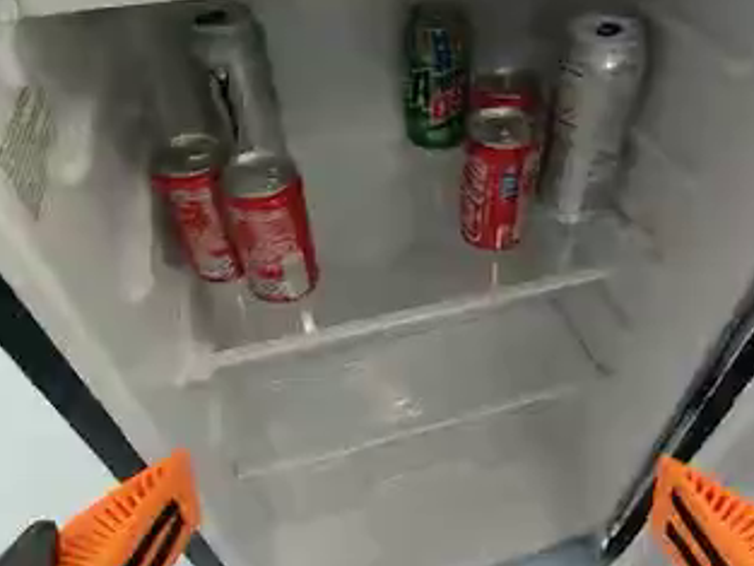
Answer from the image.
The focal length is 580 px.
The red can seen at (x=502, y=136) is how far from the camera?
1. 254 mm
2. 436 mm
Answer:
2
Length of the red can seen at (x=502, y=136) (longest side)?
1. 65 mm
2. 112 mm
Answer:
2
open gripper how much for the red can seen at (x=502, y=136)?
1. 55 mm
2. 26 mm
Answer:
1
